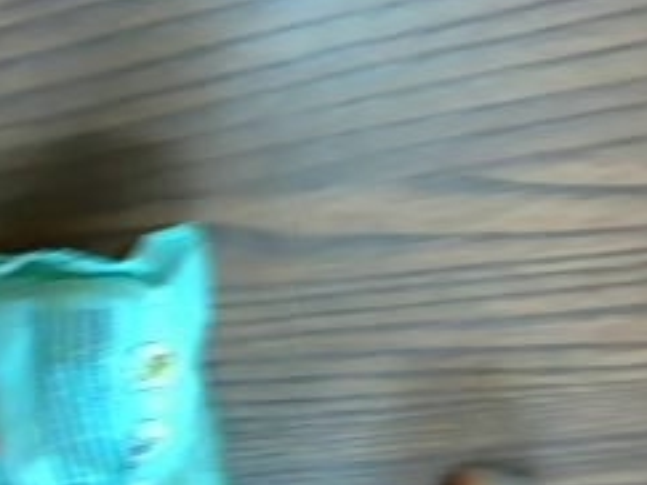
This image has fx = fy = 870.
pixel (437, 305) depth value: 23 cm.
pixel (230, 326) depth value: 22 cm.
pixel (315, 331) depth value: 22 cm.
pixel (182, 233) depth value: 19 cm.
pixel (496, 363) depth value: 23 cm.
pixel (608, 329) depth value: 23 cm.
